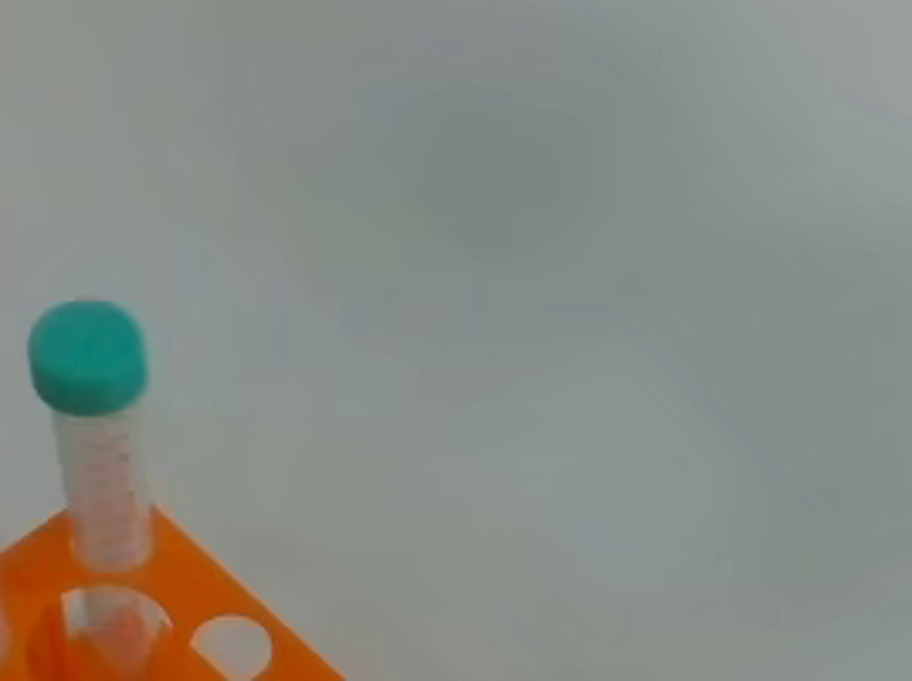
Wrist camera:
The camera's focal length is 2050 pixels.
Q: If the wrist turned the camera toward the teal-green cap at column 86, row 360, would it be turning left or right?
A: left
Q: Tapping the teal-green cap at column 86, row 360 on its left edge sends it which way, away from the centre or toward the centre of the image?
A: toward the centre
